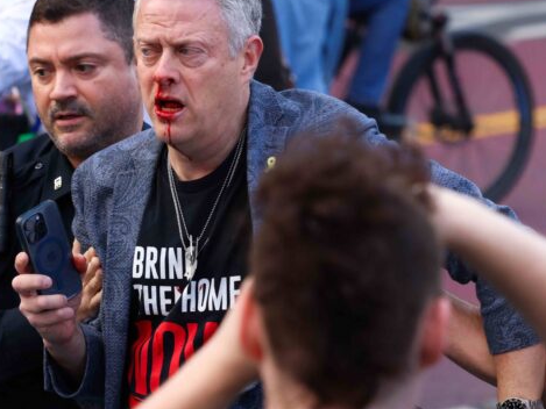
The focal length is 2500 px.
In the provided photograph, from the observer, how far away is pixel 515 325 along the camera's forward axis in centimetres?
521

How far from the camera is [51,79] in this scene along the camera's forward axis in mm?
6290

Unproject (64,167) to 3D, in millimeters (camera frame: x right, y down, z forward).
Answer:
(-508, -89, 6097)

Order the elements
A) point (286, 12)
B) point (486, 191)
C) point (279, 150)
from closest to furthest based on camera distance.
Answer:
point (279, 150) < point (286, 12) < point (486, 191)

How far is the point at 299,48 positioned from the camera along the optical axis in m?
11.1

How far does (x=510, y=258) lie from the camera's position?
9.95 feet

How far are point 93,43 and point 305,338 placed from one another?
139 inches

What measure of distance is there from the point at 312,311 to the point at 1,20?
5.10 m

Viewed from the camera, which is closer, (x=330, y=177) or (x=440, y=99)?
(x=330, y=177)

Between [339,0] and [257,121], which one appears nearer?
[257,121]

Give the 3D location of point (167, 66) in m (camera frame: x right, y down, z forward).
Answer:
(-0.23, -0.30, 5.38)

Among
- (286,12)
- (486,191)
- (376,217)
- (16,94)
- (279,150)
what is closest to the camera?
(376,217)

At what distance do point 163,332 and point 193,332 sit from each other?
0.07 metres

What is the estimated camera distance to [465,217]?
2997mm

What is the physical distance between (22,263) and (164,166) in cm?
43

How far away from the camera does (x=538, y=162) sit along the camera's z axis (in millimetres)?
16701

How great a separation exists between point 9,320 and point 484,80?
32.7ft

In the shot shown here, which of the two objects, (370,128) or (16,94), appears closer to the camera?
(370,128)

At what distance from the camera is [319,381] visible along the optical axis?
2.84 metres

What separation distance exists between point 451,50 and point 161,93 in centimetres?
957

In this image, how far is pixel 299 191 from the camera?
2.83 meters

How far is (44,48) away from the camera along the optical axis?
6.27 meters

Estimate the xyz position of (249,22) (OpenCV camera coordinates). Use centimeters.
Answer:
(-5, -40, 550)
